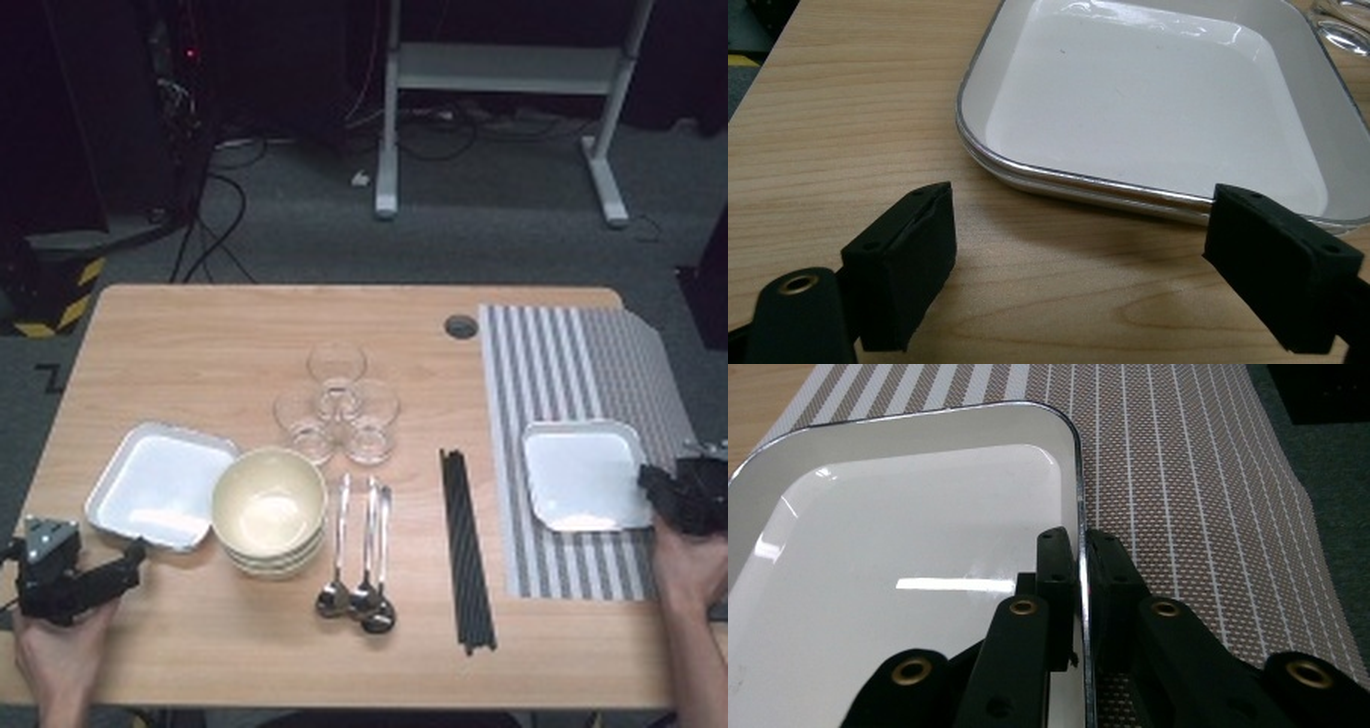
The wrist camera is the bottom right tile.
**Can you tell how far the placemat @ (1199, 478) is from the camera? Round it. Say it as you would aloud.**
Thirteen centimetres.

**What depth does the camera see the plate @ (916, 552) at? Round it. Say it as you would aloud.**
Twelve centimetres.

**Quick sanity check: the point at (760, 621) more than 20 centimetres out from the camera? Yes or no?**
No.

**How much distance separates the camera from the point at (976, 552)? Round it. Say it as you would aloud.**
Twelve centimetres.

**Identify the one closer to the camera: the point at (1023, 526) or the point at (1156, 418).**
The point at (1023, 526).

**Please tell me the depth of the point at (1099, 508) as seen from the camera. Round it. Say it as you would aloud.**
Thirteen centimetres.

**What is the distance between the camera and the point at (939, 470)? Round it. Say it as you would aloud.**
Fifteen centimetres.

